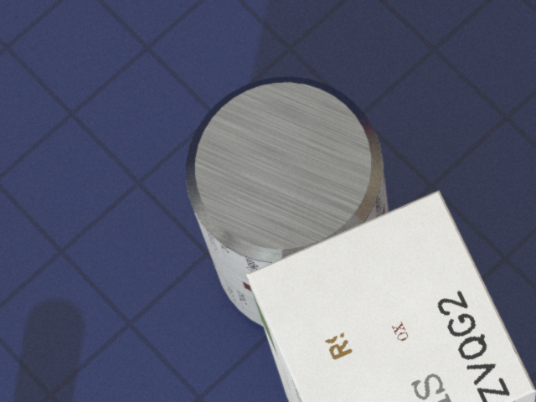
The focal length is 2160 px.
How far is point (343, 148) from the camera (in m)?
0.81
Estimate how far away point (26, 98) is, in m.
0.94
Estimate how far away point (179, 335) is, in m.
0.90
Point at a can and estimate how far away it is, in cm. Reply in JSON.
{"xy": [280, 176], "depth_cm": 80.5}
